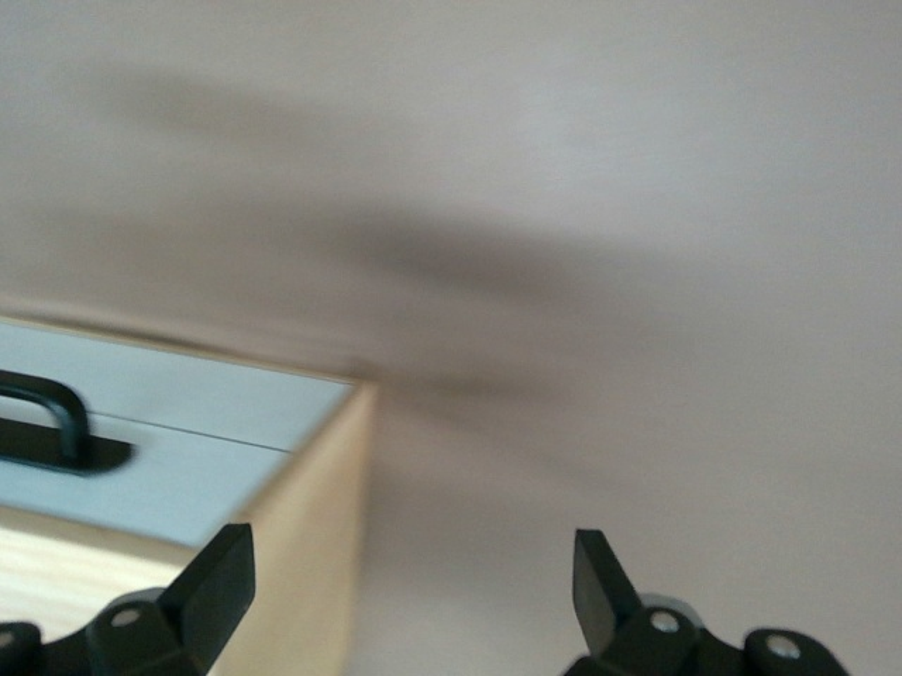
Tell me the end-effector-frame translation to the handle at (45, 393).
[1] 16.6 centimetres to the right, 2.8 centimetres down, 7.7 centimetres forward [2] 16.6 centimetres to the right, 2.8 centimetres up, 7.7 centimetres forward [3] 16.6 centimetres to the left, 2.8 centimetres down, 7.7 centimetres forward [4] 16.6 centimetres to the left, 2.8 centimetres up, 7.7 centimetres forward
[4]

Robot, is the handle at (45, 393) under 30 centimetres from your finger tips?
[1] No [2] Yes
[2]

